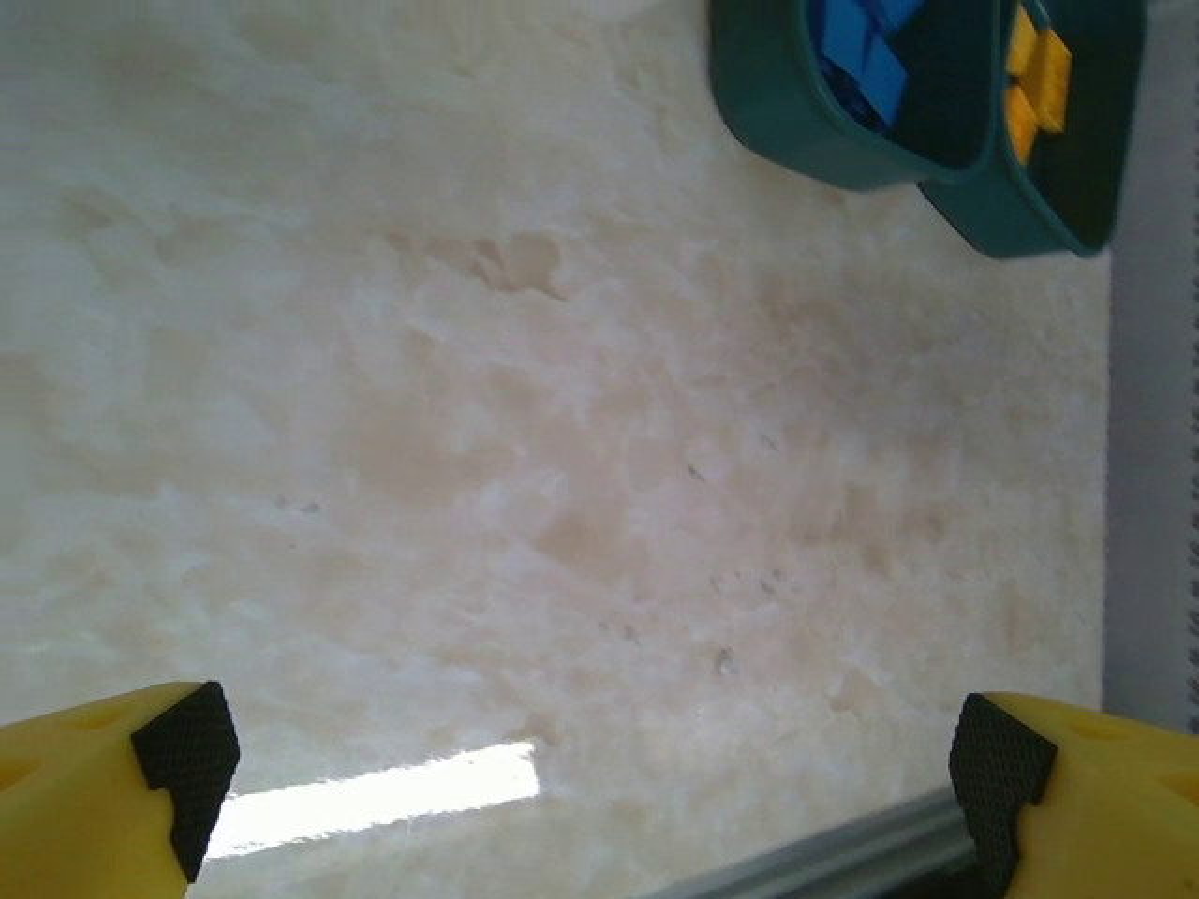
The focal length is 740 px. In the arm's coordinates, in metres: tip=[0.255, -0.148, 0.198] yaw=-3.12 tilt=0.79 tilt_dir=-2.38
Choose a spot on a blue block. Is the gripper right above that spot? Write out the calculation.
Blue block: at (885, 79)
Going straight down, the gripper lands at: (254, 576)
Offset right in the image ≈ 0.295 m
Offset up in the image ≈ 0.250 m
Image right, in the arm's axes = (cos(yaw), sin(yaw)) = (cos(-3.12), sin(-3.12)) = (-1.000, -0.022)
Image up, in the arm's axes = (-sin(yaw), cos(yaw)) = (0.022, -1.000)
Move = offset right × image right + offset up × image up = 0.295 × (-1.000, -0.022) + 0.250 × (0.022, -1.000) = (-0.289, -0.256) m
Goal = tip + move = (0.255, -0.148) + (-0.289, -0.256) = (-0.034, -0.404) m
Length of the move = √((-0.289)² + (-0.256)²) = 0.386 m
Lined up (within 0.02 m)? 0.386 ≥ 0.02, so no
